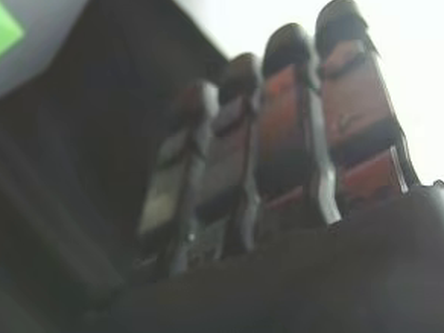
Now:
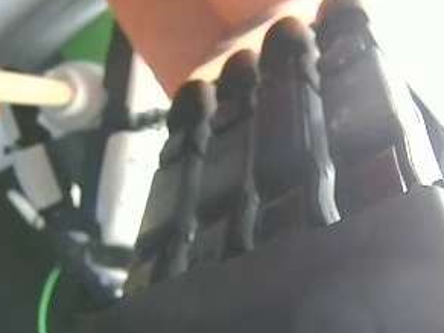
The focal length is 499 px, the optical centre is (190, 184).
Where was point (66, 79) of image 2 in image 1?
out of view
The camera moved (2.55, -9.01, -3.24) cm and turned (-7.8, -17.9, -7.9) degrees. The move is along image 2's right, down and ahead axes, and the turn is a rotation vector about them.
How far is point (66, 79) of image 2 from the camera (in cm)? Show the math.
In image 1: out of view, so can't triangulate
Estimated depth ≈ 31.7 cm
